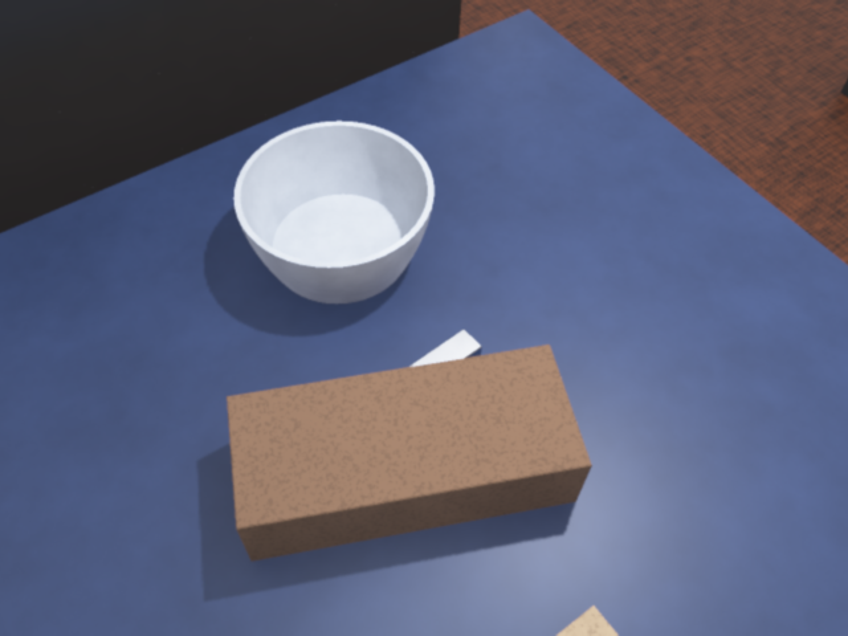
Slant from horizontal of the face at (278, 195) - 72°
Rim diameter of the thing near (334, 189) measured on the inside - 146 mm
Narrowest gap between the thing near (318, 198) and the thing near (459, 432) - 86 mm
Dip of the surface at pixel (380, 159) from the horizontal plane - 77°
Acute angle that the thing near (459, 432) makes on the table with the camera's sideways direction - 12°
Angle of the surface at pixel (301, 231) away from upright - 90°
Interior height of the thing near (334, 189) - 65 mm
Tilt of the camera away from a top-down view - 35°
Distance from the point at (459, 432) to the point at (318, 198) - 286 mm
